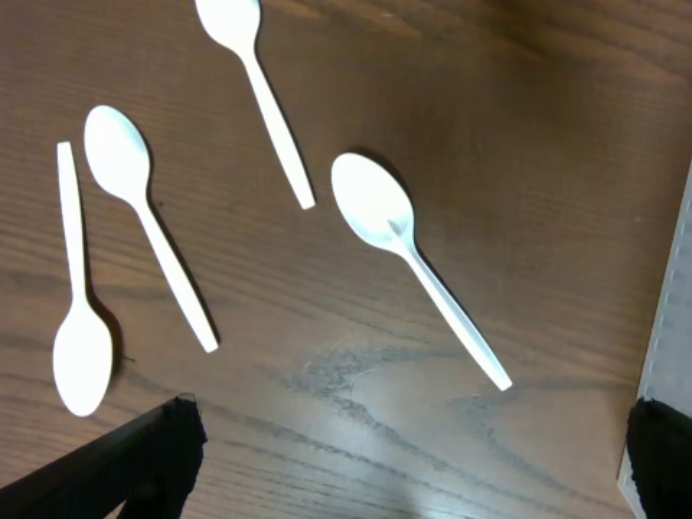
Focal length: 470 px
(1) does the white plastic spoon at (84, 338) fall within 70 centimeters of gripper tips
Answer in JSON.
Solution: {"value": true}
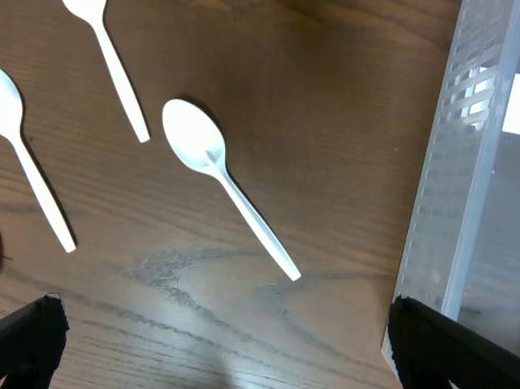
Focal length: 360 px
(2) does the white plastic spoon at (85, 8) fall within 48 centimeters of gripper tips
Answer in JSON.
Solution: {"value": true}
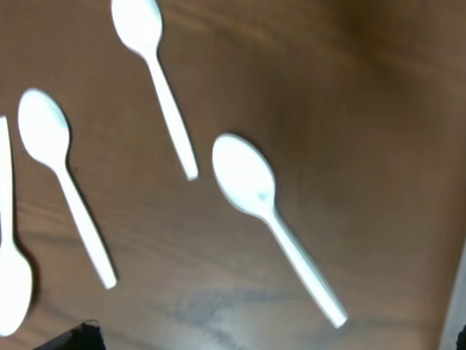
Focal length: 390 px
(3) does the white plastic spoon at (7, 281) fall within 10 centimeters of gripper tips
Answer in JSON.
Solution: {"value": false}
